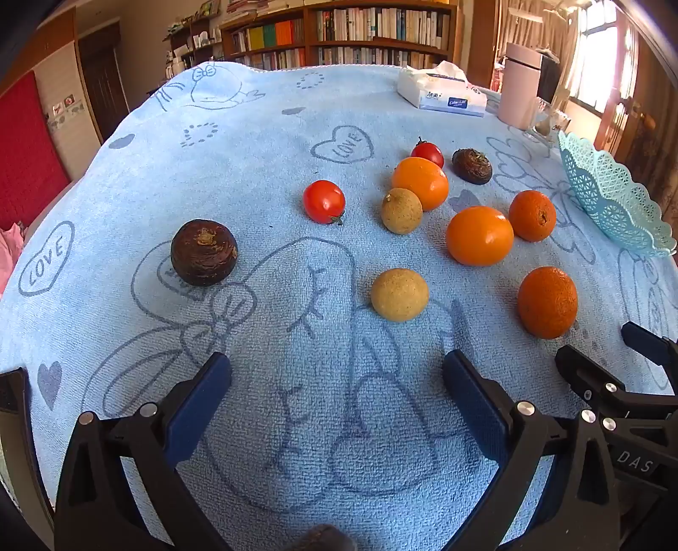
(1) How far from the camera would you say pixel (362, 77) is in cm?
Solution: 37.0 centimetres
(2) what is distance between pixel (362, 77) and pixel (156, 228)
(in cm)
Solution: 43.1 centimetres
(3) what depth is pixel (376, 360) at
(in cm)
Solution: 11.1 centimetres
(4) Is pixel (339, 353) at less than 20 centimetres from the camera?
Solution: Yes
(5) how far pixel (376, 360) from pixel (341, 94)
(in cm)
Solution: 38.8 centimetres
(6) Pixel (139, 249) — depth in cm?
Solution: 15.4 centimetres
